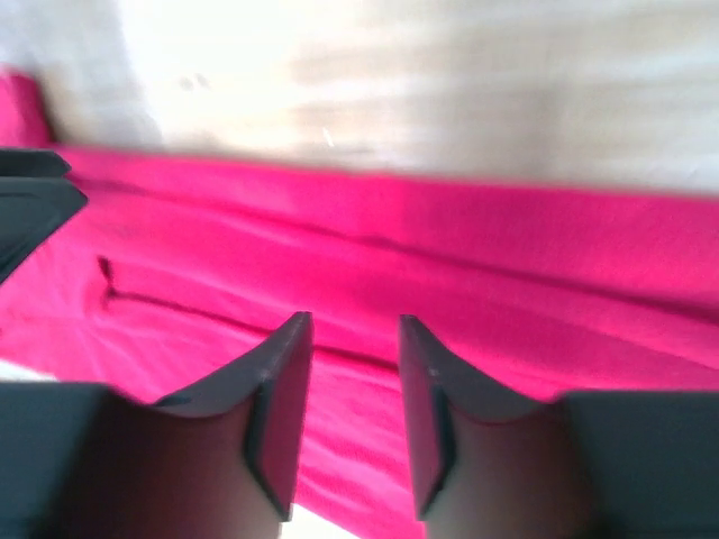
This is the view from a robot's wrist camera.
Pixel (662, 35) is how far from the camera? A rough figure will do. 11 cm.
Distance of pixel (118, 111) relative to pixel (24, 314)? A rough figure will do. 24 cm.
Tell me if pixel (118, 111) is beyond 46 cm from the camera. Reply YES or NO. NO.
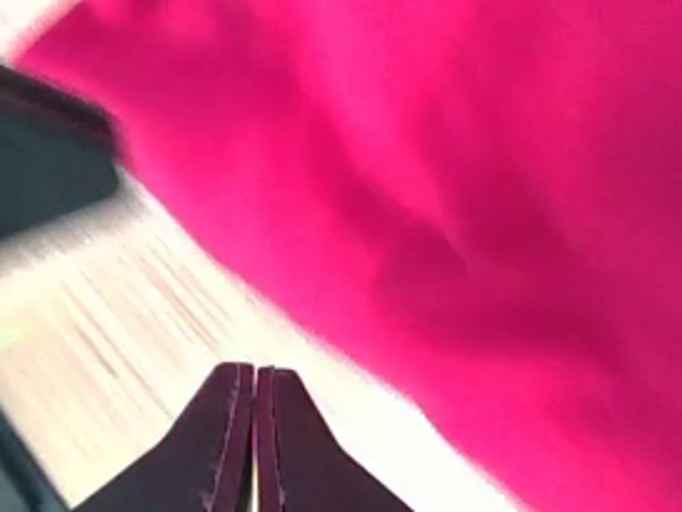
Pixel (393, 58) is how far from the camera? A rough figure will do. 17 cm.
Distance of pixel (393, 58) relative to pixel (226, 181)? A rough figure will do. 5 cm.
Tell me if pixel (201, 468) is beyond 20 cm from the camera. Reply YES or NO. NO.
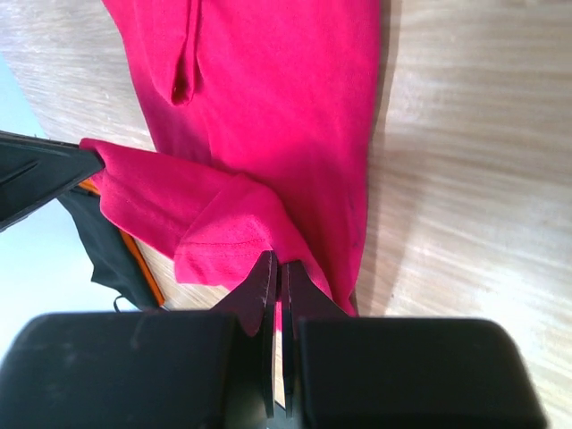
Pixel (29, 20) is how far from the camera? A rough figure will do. 36 cm.
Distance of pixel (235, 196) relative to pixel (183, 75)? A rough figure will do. 8 cm.
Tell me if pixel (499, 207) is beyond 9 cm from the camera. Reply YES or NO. YES.
